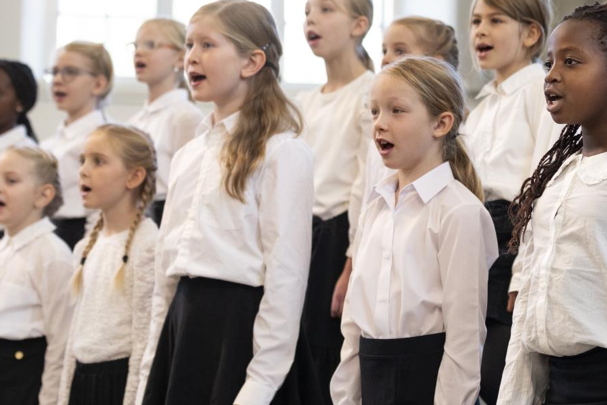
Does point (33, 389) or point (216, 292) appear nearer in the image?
point (216, 292)

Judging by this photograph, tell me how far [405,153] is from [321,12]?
90.8 inches

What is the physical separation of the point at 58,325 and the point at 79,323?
21.5 inches

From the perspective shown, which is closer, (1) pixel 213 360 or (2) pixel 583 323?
(2) pixel 583 323

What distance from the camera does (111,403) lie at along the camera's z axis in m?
7.30

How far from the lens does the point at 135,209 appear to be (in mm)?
7792

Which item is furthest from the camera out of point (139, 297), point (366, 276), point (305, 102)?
point (305, 102)

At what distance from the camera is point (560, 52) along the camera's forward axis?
194 inches

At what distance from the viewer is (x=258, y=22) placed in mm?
6938

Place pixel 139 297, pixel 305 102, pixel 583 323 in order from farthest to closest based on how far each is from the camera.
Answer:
1. pixel 305 102
2. pixel 139 297
3. pixel 583 323

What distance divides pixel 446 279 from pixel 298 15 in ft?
41.4

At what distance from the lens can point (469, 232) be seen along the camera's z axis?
5.70 m

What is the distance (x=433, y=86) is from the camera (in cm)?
606

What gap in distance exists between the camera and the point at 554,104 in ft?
16.1

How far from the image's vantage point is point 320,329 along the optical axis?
798cm

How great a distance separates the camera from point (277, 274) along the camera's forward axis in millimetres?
6398

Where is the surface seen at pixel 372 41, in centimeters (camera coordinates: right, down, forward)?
(48, -113, 1797)

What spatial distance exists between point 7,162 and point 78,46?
5.75 ft

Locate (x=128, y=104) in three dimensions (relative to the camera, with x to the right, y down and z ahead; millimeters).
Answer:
(-1116, -623, 16439)

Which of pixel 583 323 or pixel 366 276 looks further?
pixel 366 276

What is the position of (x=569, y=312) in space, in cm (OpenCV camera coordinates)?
(48, 20, 462)

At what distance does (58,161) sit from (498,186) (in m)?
2.99

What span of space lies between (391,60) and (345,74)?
386mm
